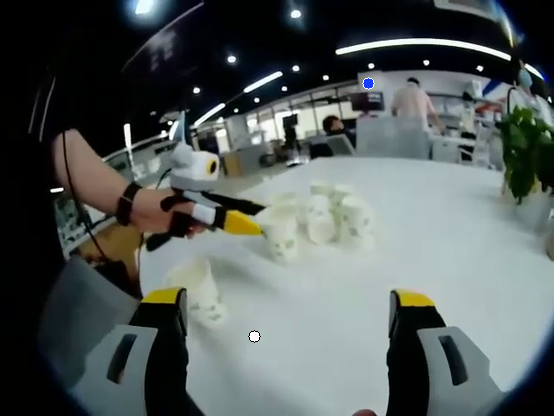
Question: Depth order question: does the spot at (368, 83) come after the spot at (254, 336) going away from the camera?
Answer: yes

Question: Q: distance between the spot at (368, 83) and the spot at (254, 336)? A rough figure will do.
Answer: 536 cm

